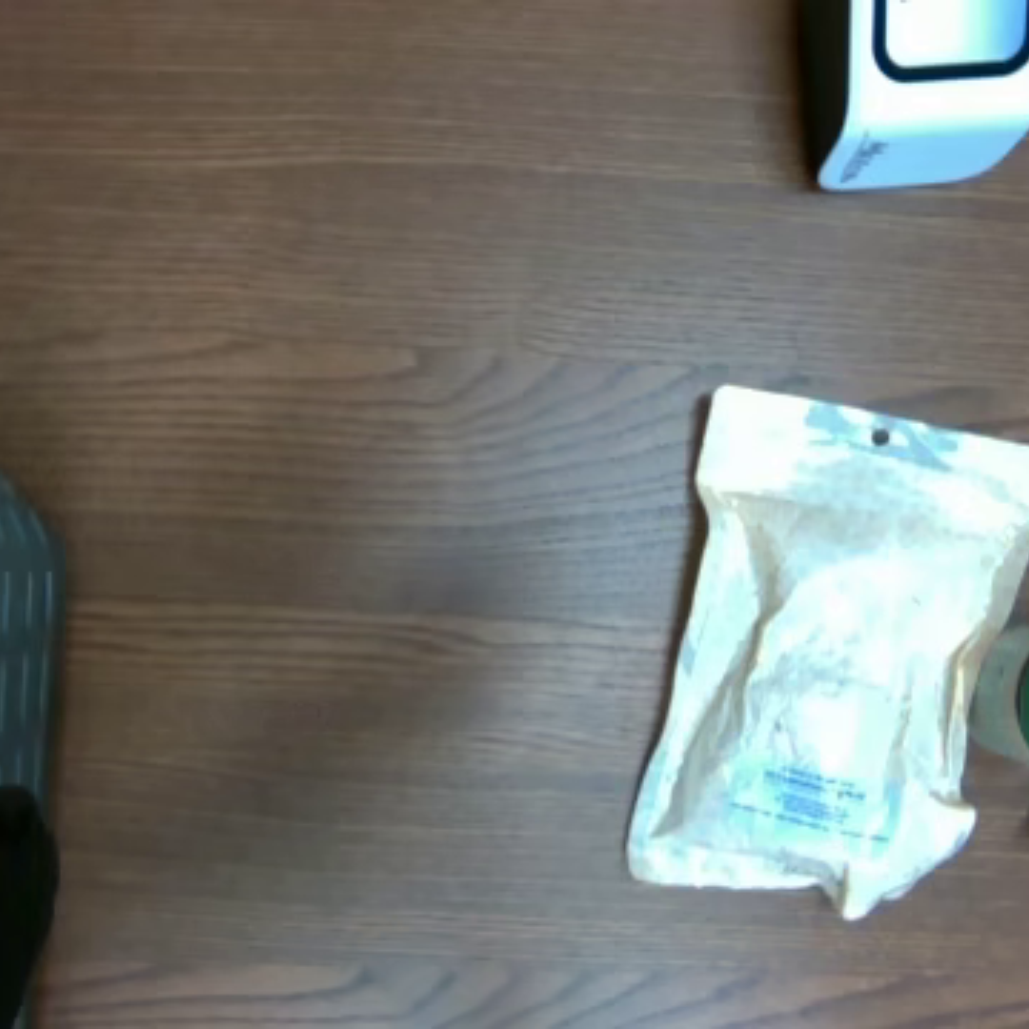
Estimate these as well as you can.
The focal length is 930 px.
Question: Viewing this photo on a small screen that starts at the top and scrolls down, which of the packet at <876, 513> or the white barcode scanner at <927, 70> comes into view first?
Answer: the white barcode scanner

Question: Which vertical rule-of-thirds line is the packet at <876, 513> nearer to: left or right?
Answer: right

